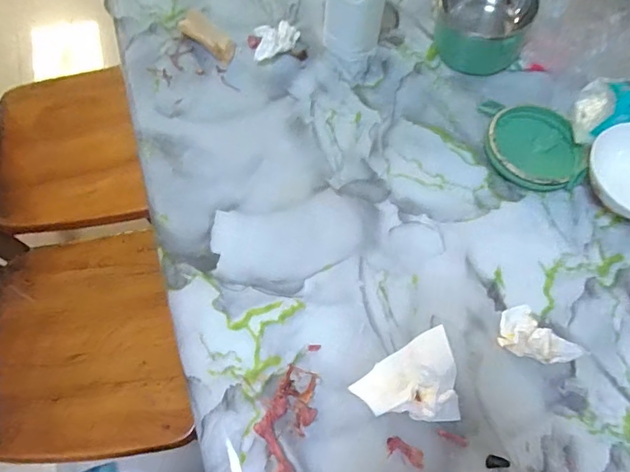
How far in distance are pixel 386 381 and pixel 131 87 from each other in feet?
1.89

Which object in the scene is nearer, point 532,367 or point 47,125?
point 532,367

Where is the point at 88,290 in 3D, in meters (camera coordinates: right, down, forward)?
(-0.444, 0.106, 0.937)

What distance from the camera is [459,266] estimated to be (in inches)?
24.81

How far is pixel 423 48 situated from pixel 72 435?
2.913 feet

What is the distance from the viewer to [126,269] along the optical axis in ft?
3.12

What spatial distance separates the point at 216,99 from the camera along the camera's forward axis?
73.2cm

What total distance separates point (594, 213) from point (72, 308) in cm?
91.4

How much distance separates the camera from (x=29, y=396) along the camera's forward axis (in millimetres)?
844

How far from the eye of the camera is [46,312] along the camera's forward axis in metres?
0.92

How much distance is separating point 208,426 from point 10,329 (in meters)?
0.58

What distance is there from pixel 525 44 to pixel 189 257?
24.65 inches

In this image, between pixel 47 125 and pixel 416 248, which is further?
pixel 47 125

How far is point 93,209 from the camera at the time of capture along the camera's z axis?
102.1 cm

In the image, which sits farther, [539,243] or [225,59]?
[225,59]

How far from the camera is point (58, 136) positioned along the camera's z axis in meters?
1.09

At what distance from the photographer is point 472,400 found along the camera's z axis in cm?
55.7

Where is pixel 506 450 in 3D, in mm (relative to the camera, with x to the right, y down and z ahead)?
(215, 240, 535)

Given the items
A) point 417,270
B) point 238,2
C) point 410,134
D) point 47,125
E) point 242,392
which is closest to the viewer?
point 242,392

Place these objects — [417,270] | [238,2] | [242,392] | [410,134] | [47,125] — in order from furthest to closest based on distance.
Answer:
1. [47,125]
2. [238,2]
3. [410,134]
4. [417,270]
5. [242,392]

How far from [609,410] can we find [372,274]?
1.036ft

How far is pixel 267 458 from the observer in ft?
1.70

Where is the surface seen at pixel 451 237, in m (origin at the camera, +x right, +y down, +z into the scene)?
(0.185, 0.001, 0.648)
